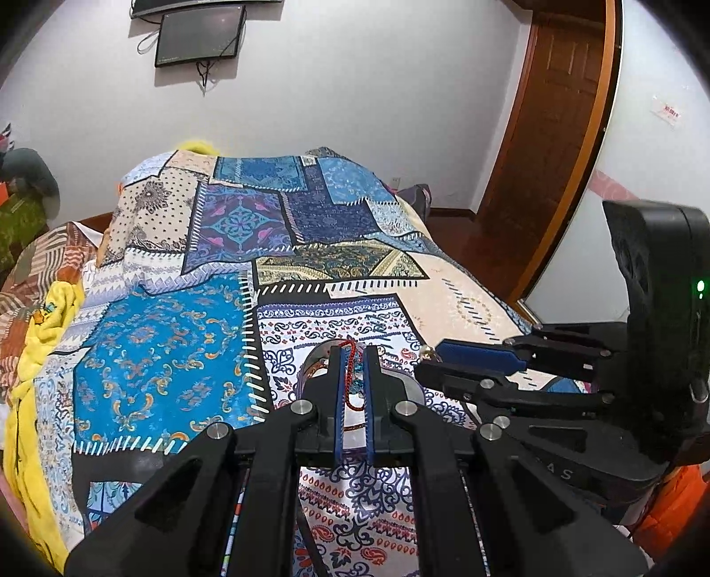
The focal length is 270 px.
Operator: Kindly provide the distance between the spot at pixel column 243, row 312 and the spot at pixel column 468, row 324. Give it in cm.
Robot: 26.9 cm
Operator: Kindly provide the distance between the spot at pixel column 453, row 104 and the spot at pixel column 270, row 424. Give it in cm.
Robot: 194.5 cm
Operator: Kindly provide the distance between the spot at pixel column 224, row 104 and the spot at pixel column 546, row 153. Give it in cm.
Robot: 192.4 cm
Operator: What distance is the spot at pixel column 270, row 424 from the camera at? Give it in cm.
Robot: 6.9 cm
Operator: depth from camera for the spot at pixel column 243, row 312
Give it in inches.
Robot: 10.9 in
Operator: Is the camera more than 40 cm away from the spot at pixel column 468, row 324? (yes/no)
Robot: no
